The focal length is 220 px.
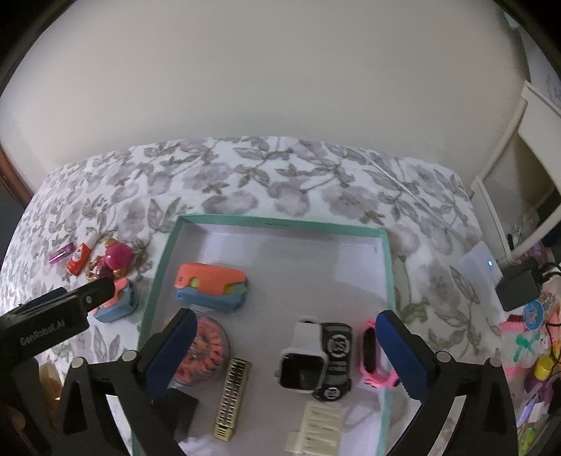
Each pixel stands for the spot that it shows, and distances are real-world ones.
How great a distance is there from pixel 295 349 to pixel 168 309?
0.145m

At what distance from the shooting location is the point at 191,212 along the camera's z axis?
0.856ft

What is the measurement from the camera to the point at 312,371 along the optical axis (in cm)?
13.7

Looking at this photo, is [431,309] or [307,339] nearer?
[307,339]

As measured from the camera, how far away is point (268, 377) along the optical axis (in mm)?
172

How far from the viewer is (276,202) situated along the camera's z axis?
0.270 meters

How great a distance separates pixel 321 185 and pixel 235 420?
29.2 cm

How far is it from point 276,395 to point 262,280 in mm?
116

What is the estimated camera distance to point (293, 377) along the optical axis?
138mm

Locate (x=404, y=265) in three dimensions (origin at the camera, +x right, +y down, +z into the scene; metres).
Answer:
(0.142, 0.022, 0.226)

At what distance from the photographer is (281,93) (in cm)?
28.8

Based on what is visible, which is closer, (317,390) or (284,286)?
(317,390)

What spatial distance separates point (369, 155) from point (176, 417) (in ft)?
1.391

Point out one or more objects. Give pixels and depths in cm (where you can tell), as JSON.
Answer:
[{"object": "tray", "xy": [280, 222], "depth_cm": 22.5}, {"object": "black block", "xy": [182, 409], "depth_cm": 12.8}, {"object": "pink band", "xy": [373, 354]}, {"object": "black toy car", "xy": [334, 361], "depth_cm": 15.3}, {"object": "gold patterned bar", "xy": [233, 397], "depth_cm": 14.5}, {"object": "white smartwatch", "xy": [303, 357], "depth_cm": 13.6}]

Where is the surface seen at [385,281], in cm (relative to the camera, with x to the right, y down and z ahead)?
(10.2, 3.5, 20.0)

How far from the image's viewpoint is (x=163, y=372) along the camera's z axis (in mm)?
67

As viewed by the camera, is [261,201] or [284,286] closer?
[284,286]

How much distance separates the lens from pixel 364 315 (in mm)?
199
